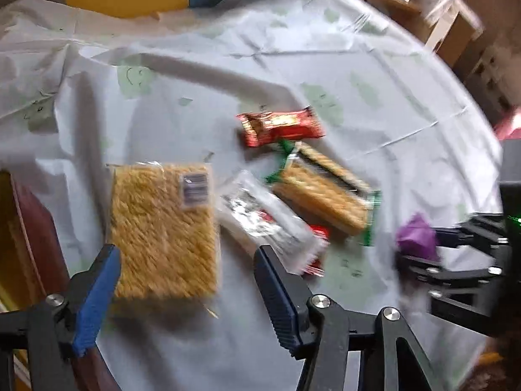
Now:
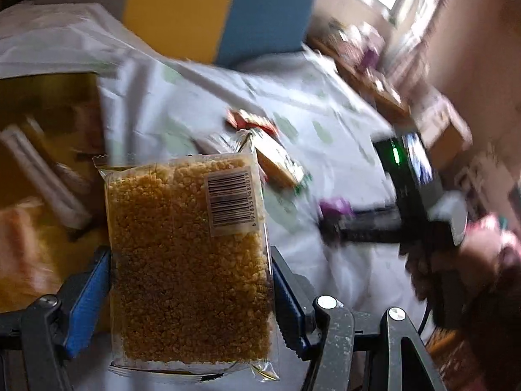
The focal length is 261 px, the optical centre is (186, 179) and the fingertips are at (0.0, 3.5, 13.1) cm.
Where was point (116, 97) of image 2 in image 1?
[65, 167]
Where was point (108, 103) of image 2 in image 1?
[59, 188]
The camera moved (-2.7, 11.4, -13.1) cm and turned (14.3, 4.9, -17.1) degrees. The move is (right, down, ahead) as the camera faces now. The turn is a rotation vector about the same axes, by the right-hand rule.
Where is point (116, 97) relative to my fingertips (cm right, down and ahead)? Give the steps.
Same point in image 1: (65, 167)
Lens distortion: small
Corrected for the turn = (65, 167) rotated by (-14.3, -4.9, 17.1) degrees = (36, 192)
Disparity in y = 192 - 97 = 95 px
Pixels from centre = 192 - 179 = 13 px
Depth = (focal length × move down - pixels from centre × move ahead) / disparity = (261 × 11.4 - 13 × (-13.1)) / 95 = (2975.4 - (-170.3)) / 95 = 3145.7 / 95 = 33.1 cm
Right of the camera ≈ -9.4 cm
Down from the camera ≈ -11.0 cm
Offset = (right, down, depth) - fingertips = (-9.4, -11.0, 33.1) - (0.0, 3.5, 13.1) = (-9.4, -14.5, 20.0) cm
Between the fingers? no
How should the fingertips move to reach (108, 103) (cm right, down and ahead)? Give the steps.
Same point in image 1: (59, 188)
Lens distortion: large, but it mostly cancels out here
Corrected for the turn = (59, 188) rotated by (-14.3, -4.9, 17.1) degrees = (20, 211)
Disparity in y = 211 - 103 = 108 px
Pixels from centre = 211 - 179 = 32 px
Depth = (focal length × move down - pixels from centre × move ahead) / disparity = (261 × 11.4 - 32 × (-13.1)) / 108 = (2975.4 - (-419.2)) / 108 = 3394.6 / 108 = 31.4 cm
Right of the camera ≈ -10.0 cm
Down from the camera ≈ -9.7 cm
Offset = (right, down, depth) - fingertips = (-10.0, -9.7, 31.4) - (0.0, 3.5, 13.1) = (-10.0, -13.2, 18.3) cm
Between the fingers? no
